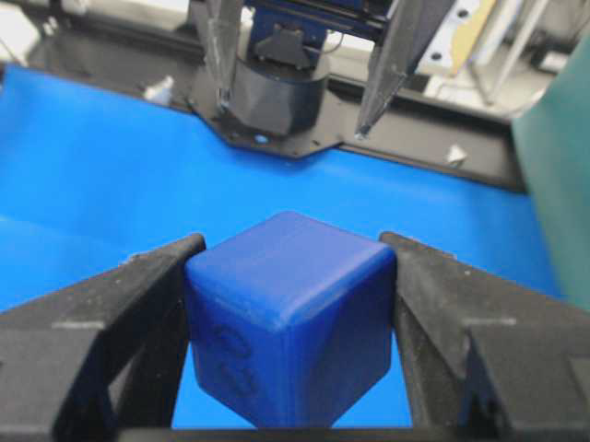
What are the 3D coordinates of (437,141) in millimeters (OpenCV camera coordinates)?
(202, -123, 834)

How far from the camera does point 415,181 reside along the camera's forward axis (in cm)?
75.0

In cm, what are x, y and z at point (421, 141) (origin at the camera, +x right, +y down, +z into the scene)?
(17.8, -12.2, 82.4)

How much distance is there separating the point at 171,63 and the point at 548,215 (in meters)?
0.535

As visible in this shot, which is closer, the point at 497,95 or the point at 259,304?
the point at 259,304

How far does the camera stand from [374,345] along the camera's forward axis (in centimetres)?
14.5

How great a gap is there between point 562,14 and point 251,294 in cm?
302.3

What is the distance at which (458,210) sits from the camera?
0.733 m

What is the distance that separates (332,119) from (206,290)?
670mm

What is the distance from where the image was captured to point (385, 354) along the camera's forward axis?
0.152m

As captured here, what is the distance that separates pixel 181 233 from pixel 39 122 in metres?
0.208

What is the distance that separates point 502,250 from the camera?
70.4cm

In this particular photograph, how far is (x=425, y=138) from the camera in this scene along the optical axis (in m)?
0.830

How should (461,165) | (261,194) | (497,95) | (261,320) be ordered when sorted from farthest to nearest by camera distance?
(497,95) → (461,165) → (261,194) → (261,320)

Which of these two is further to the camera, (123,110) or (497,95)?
(497,95)

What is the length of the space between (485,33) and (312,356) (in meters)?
2.487

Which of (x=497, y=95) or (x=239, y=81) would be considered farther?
(x=497, y=95)

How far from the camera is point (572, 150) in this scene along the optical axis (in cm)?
74.5

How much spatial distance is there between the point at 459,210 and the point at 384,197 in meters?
0.096

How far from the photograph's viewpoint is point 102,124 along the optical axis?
0.684m

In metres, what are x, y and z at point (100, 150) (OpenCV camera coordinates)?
(-0.208, -0.087, 0.655)

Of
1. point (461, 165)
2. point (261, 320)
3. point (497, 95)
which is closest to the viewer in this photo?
point (261, 320)

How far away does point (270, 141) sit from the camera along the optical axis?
2.370 ft
